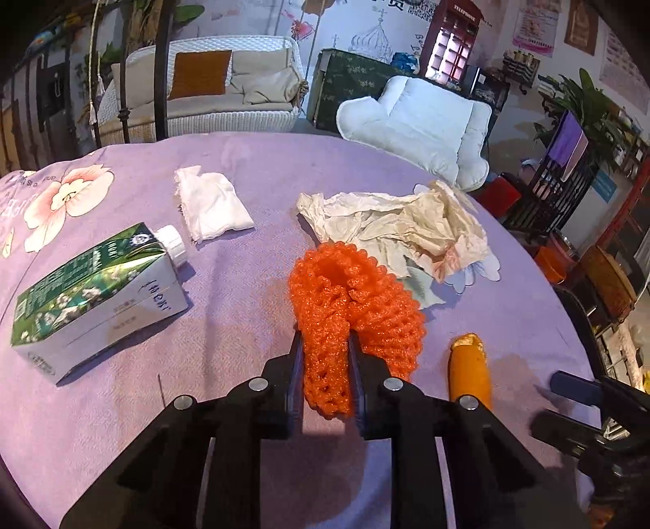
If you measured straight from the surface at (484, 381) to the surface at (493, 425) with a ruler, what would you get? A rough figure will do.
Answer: I'd say 4 inches.
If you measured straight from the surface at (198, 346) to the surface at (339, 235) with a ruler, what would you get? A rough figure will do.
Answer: I'd say 5 inches.
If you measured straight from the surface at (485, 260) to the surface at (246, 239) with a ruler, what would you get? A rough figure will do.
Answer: I'd say 9 inches.
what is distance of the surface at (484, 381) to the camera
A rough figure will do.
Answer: Looks like 5 inches.
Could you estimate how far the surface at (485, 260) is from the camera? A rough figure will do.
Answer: I'd estimate 9 inches.
